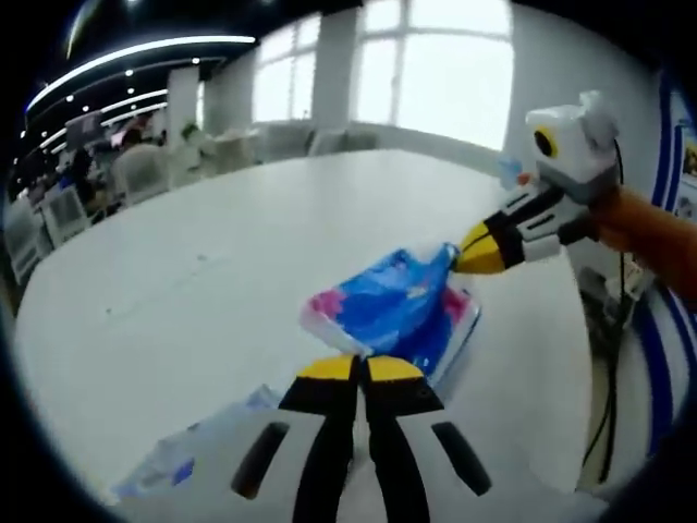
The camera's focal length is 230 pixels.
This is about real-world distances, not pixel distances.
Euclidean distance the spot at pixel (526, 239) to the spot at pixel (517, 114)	208 cm
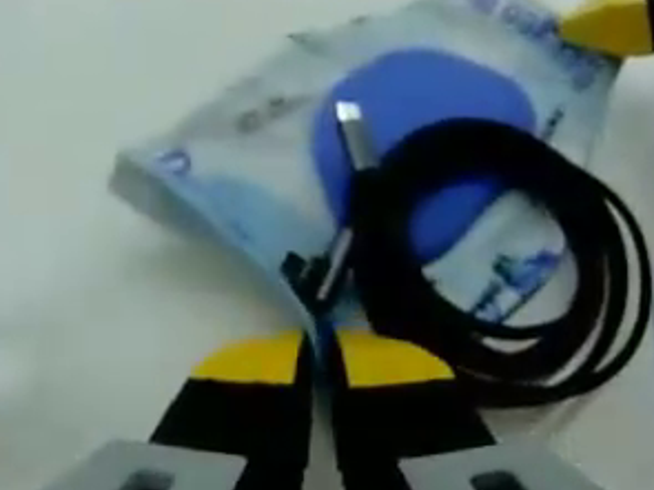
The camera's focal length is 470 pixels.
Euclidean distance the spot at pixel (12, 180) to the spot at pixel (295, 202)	11 cm
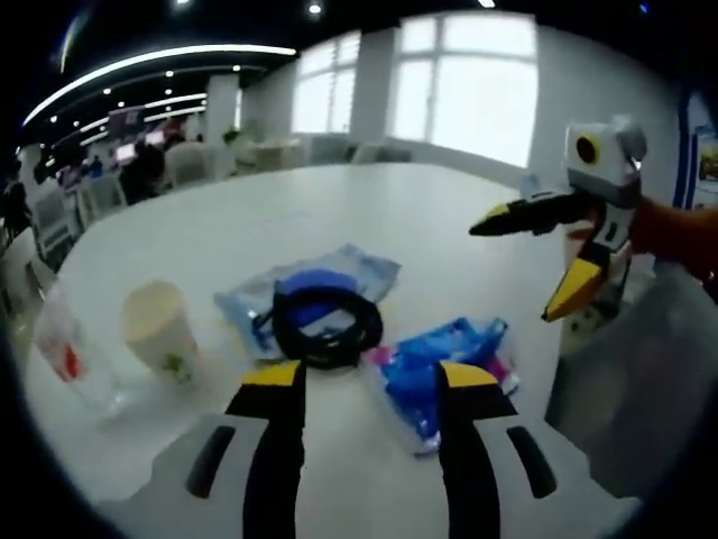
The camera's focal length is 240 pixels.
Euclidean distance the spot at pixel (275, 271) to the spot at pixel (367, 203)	41 cm
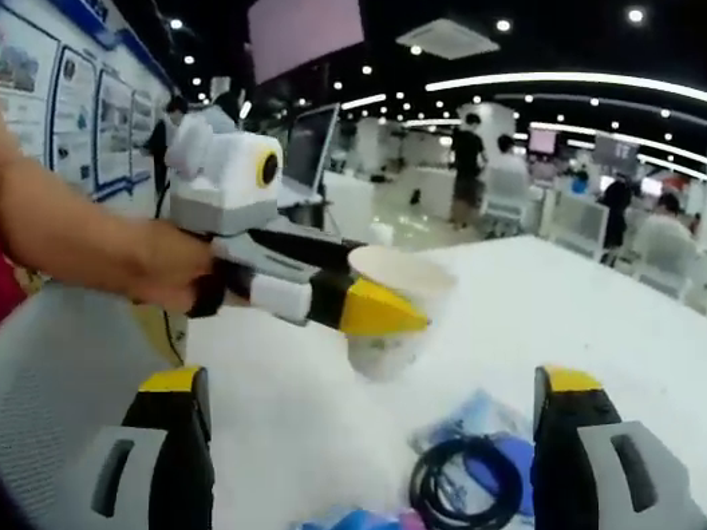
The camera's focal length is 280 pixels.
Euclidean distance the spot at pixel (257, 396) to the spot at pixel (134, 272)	22 cm
